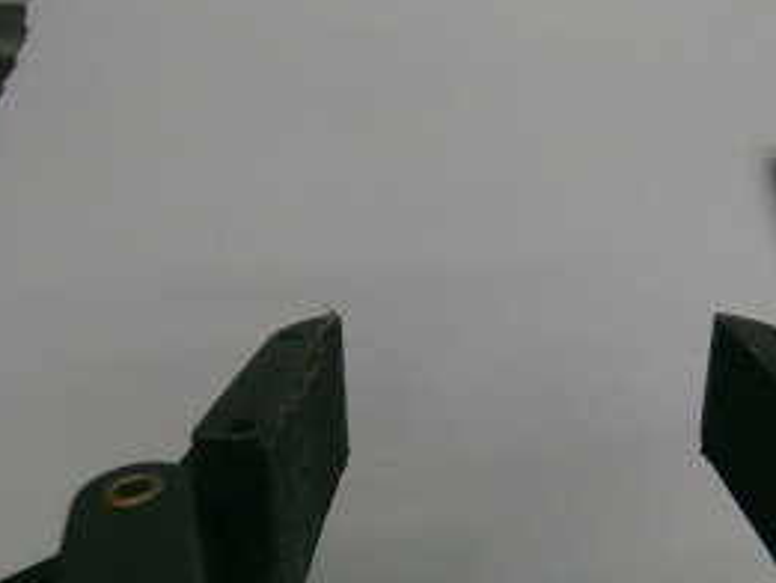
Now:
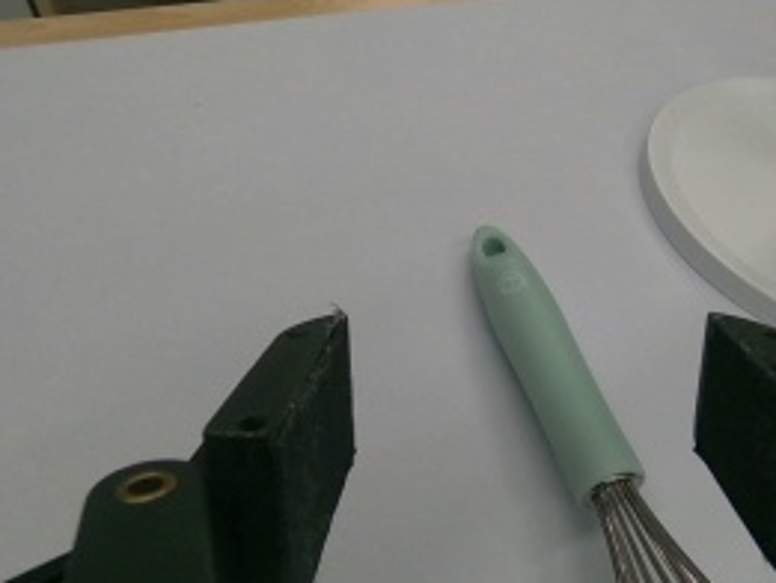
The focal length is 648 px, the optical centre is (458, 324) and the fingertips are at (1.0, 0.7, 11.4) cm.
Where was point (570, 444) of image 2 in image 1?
out of view
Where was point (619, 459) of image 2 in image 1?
out of view
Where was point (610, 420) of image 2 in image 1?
out of view
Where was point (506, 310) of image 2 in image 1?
out of view
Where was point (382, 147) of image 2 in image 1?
[666, 52]
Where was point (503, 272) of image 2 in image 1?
out of view
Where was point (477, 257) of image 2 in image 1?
out of view
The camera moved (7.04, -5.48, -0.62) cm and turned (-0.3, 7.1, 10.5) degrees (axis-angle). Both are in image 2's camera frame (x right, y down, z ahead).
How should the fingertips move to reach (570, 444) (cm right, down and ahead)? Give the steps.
Same point in image 1: out of view, so can't triangulate
Depth ≈ 19.2 cm
Right of the camera = (x - centre x) * depth / focal length = (570 - 458) * 19.2 / 648 = 3.3 cm
Down from the camera = (y - centre y) * depth / focal length = (444 - 324) * 19.2 / 648 = 3.6 cm
From the fingertips = (right, down, depth) - fingertips = (3.3, 3.6, 19.2) - (1.0, 0.7, 11.4) = (2.3, 2.9, 7.8) cm
If I closed now, would that point be between the fingertips? no
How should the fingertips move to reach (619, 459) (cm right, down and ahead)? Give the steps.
Same point in image 1: out of view, so can't triangulate
Depth ≈ 18.4 cm
Right of the camera = (x - centre x) * depth / focal length = (619 - 458) * 18.4 / 648 = 4.6 cm
Down from the camera = (y - centre y) * depth / focal length = (459 - 324) * 18.4 / 648 = 3.8 cm
From the fingertips = (right, down, depth) - fingertips = (4.6, 3.8, 18.4) - (1.0, 0.7, 11.4) = (3.6, 3.1, 7.0) cm
If I closed now, would that point be between the fingertips? no
